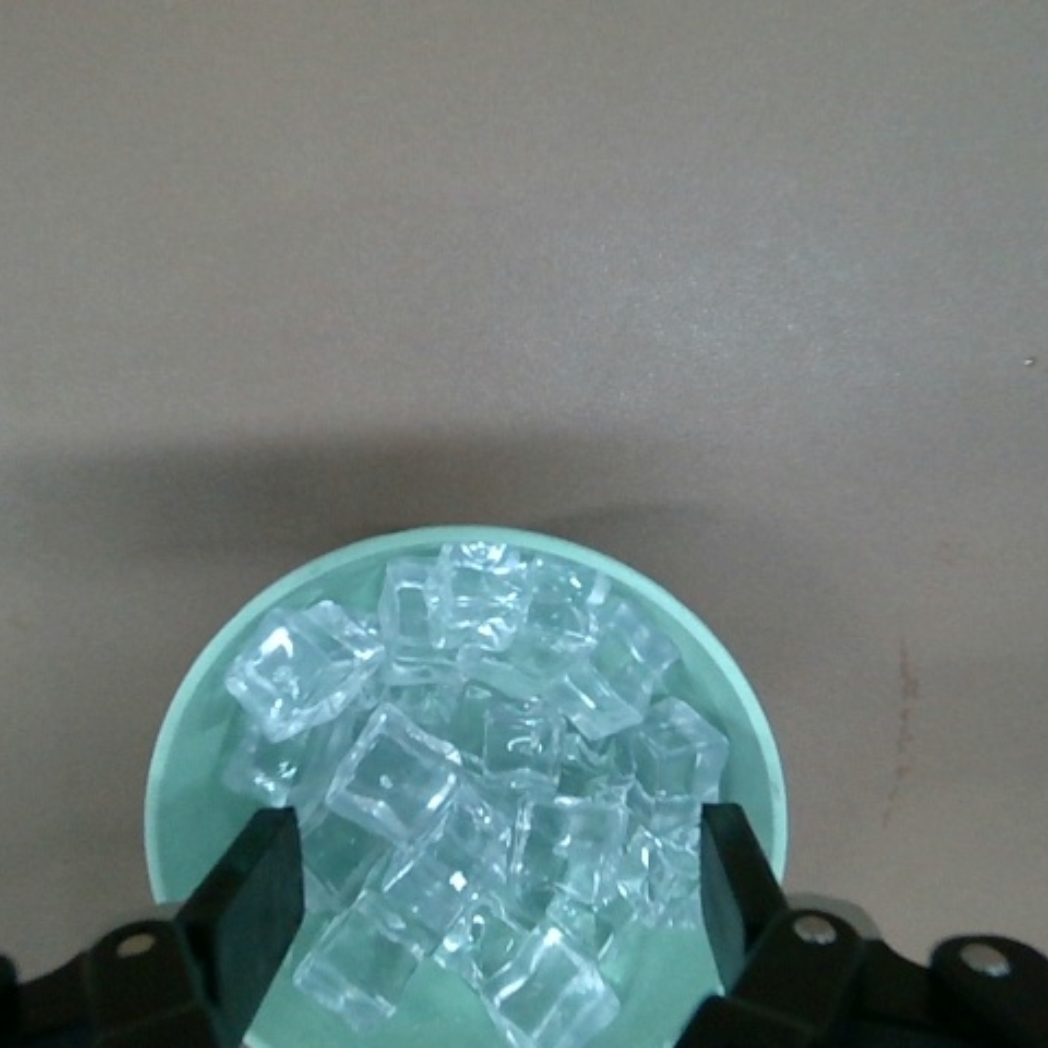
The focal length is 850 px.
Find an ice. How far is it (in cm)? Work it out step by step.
Location: (304, 664)
Edge pixels: (251, 715), (350, 616)
Size in pixels = √((350 - 251)² + (715 - 616)²) = 140 px
Real size ≈ 3.0 cm
Distance from the camera = focal length × real size / size in pixels = 850 × 3.0 / 140 = 18.2 cm
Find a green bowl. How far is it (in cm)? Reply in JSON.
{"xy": [193, 817], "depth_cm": 18.4}
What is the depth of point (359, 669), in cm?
19.1
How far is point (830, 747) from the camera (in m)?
0.229
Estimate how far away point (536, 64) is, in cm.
20.3
